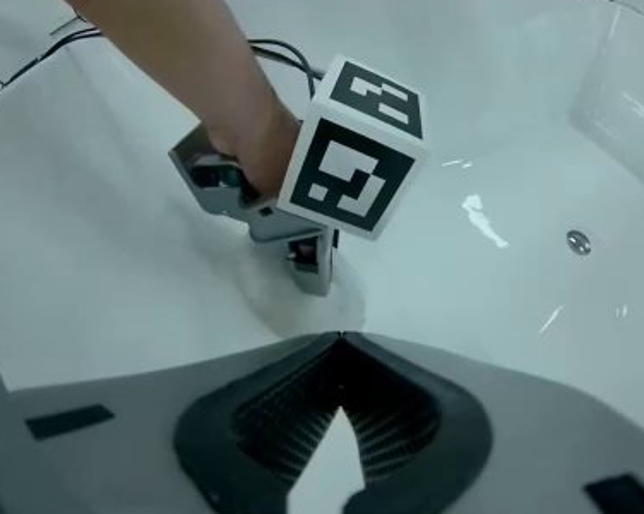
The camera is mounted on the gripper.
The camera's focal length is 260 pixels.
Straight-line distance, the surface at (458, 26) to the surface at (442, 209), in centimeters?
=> ~37.4 centimeters.
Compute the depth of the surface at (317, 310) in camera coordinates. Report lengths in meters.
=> ~0.261 meters.
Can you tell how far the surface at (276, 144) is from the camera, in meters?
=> ~0.144 meters.
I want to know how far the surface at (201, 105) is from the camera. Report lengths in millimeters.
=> ~124 millimeters.
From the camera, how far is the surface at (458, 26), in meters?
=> ~0.325 meters.
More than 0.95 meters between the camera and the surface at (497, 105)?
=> Nope.
